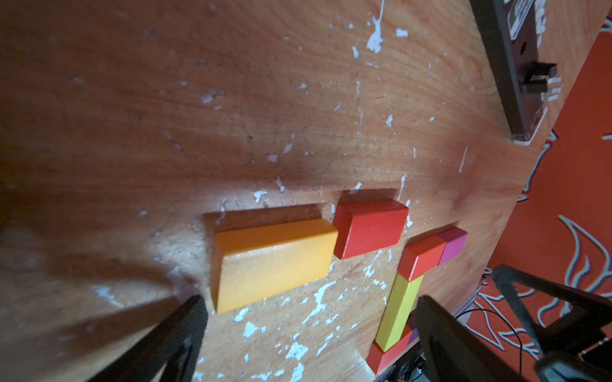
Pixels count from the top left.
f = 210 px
[request] Report the depth value at the spot at [402, 216]. (in cm)
[reply] 15.2
[request] What distance separates the spot at [151, 102] from the camera? (in cm)
[reply] 6.5
[request] Give me the depth of the spot at [106, 327]. (in cm)
[reply] 7.9
